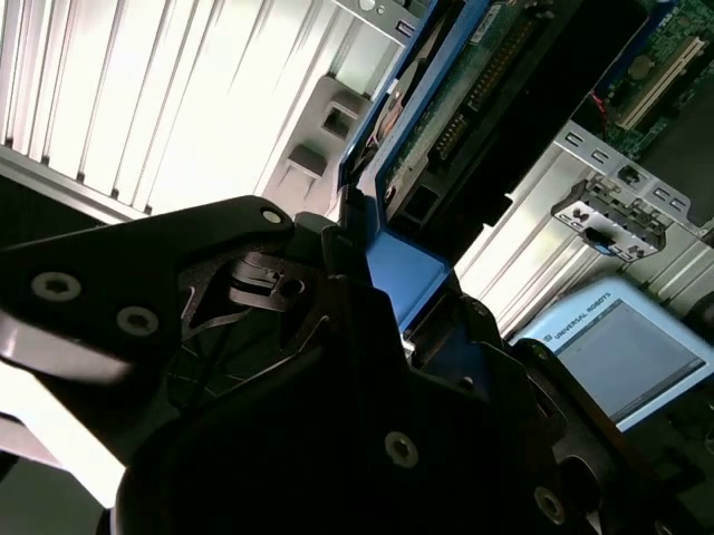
deeper object, the spot at pixel (643, 483) vs the spot at pixel (615, 288): spot at pixel (615, 288)
closest to lens, the spot at pixel (442, 135) or the spot at pixel (49, 56): spot at pixel (442, 135)
depth order the spot at pixel (95, 116) vs the spot at pixel (338, 318) - farther: spot at pixel (95, 116)
